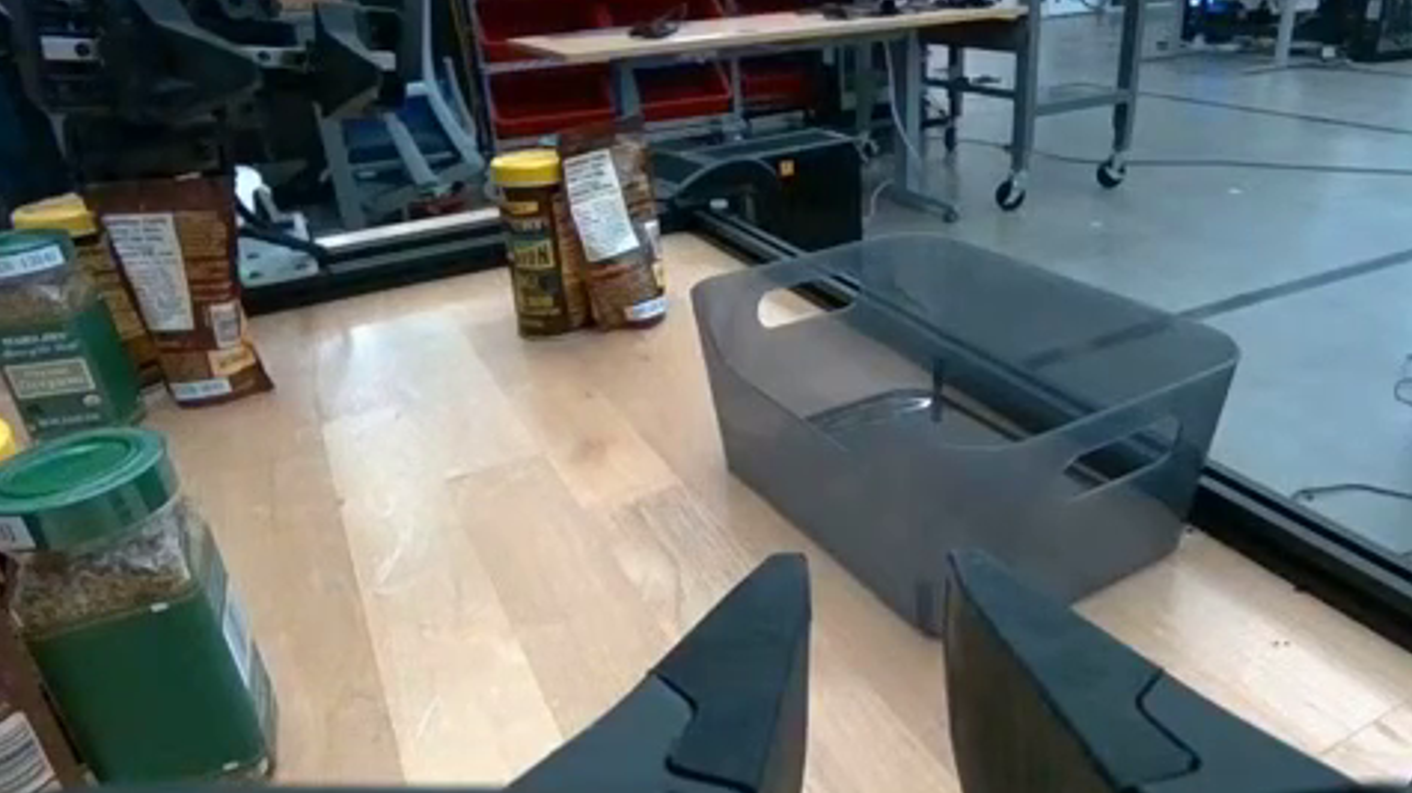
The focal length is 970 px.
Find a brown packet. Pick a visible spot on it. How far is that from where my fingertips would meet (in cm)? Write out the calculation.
Where the fingertips would meet: at (874, 588), depth: about 10.9 cm
Brown packet: at (170, 230), depth: about 49.9 cm
Ahead = object depth - fingertip depth = 49.9 - 10.9 = 39.0 cm
Right of the fingertips: about -32.9 cm
Down from the fingertips: about -12.0 cm
Distance = sqrt(ahead^2 + right^2 + down^2) = sqrt(39.0^2 + (-32.9)^2 + (-12.0)^2) = 52.4 cm
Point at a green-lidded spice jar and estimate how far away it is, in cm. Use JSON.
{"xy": [46, 325], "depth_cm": 46.1}
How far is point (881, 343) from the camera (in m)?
0.486
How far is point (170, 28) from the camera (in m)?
0.428
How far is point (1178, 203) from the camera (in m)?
3.681
